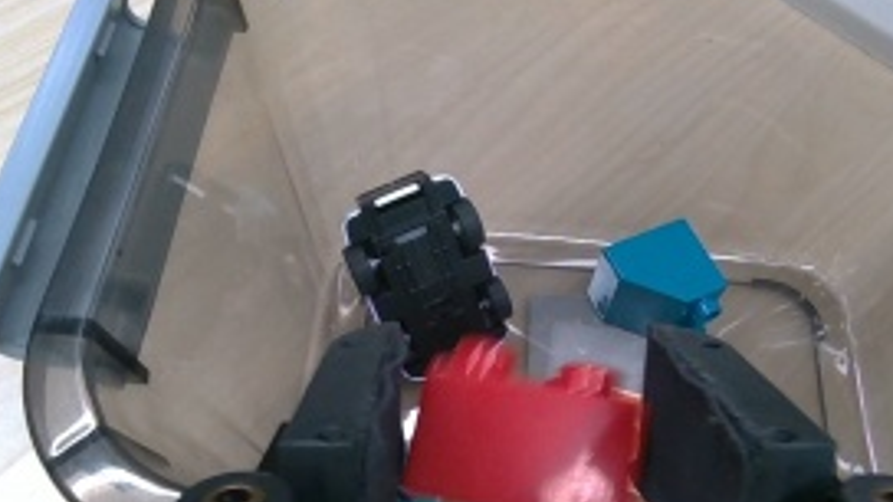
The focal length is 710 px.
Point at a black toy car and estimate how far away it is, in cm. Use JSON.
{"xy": [425, 264], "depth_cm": 22.2}
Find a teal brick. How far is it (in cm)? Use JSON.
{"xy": [658, 283], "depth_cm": 23.0}
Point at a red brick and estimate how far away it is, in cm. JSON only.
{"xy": [523, 438], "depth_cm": 9.8}
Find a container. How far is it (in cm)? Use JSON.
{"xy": [175, 201], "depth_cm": 14.4}
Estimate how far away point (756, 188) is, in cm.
29.4
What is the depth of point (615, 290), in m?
0.237
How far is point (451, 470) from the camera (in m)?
0.097
